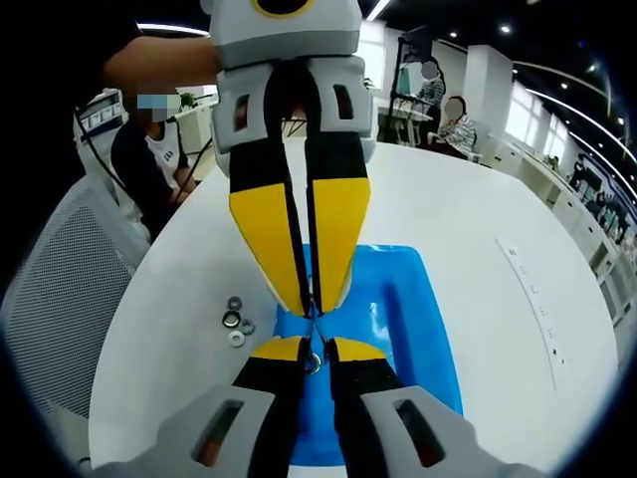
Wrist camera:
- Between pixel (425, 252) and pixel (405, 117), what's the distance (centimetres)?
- 200.0 cm.
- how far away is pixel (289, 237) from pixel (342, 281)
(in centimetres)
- 2.3 cm.
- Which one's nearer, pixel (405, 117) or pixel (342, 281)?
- Pixel (342, 281).
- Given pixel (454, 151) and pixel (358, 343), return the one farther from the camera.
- Pixel (454, 151).
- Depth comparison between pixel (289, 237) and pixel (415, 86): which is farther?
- Pixel (415, 86).
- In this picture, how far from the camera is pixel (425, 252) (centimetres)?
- 25.8 cm.
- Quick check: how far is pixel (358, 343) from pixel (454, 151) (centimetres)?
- 214.1 cm.
